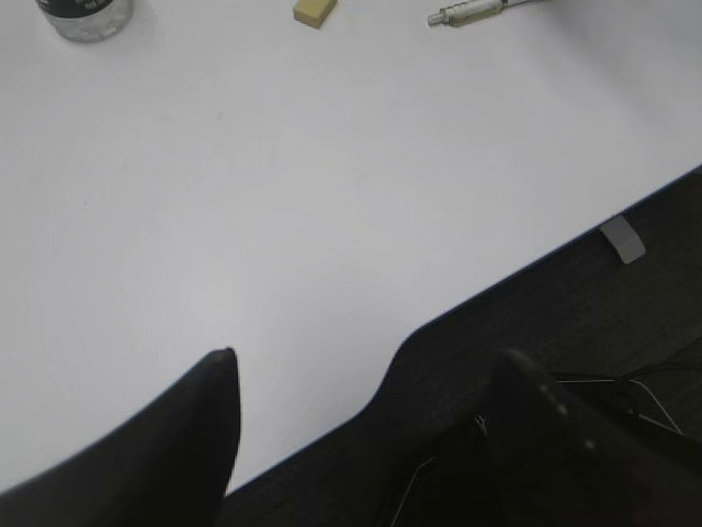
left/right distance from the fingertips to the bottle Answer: left 7.5 inches
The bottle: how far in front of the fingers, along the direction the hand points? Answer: 12.0 inches
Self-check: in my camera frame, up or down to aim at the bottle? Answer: up
